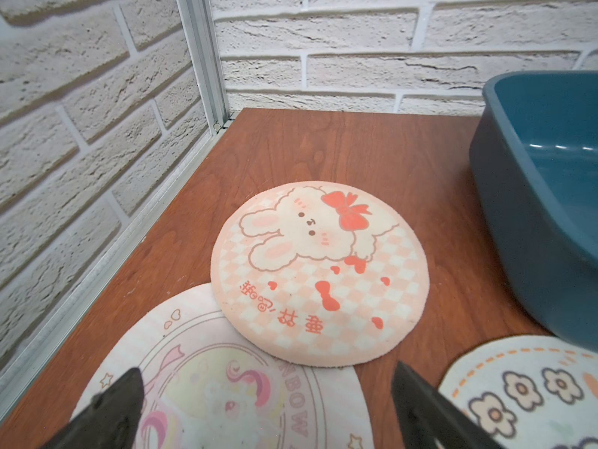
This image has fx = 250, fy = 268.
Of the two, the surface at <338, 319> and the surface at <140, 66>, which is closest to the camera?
the surface at <338, 319>
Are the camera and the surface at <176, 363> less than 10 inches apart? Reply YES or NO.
YES
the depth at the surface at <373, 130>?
14.0 inches
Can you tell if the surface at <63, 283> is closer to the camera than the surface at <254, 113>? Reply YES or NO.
YES
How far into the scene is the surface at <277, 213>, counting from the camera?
9.8 inches
